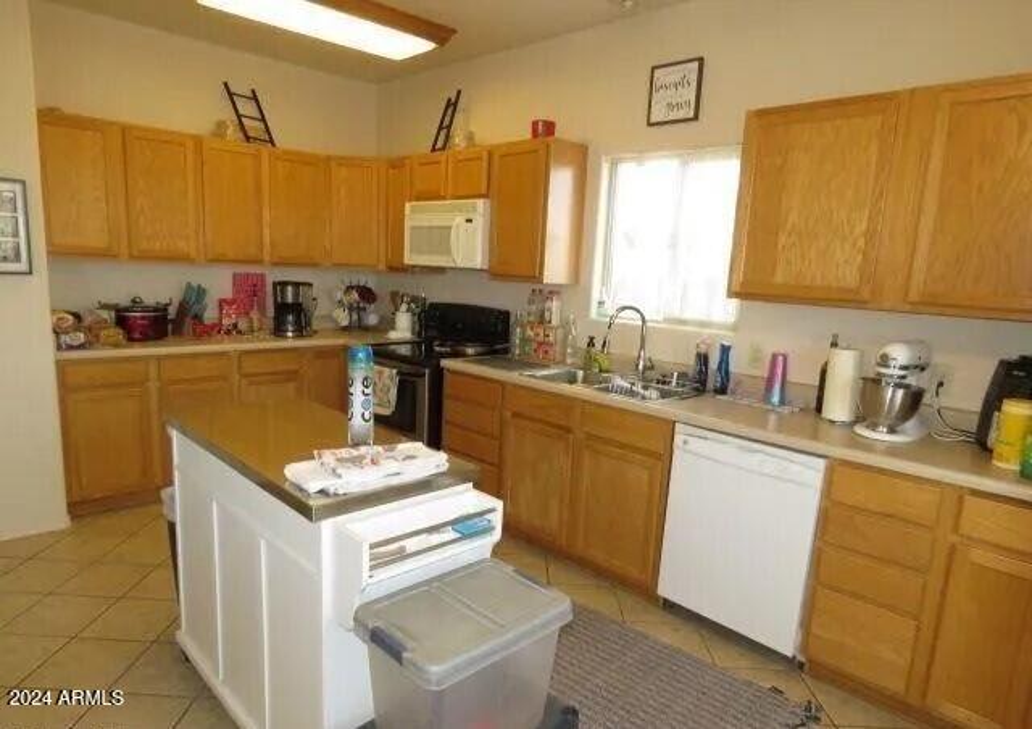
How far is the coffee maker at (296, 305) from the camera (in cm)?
415.6
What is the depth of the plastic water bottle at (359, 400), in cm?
168.0
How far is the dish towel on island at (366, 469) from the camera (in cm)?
147.8
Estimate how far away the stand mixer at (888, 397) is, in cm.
221.7
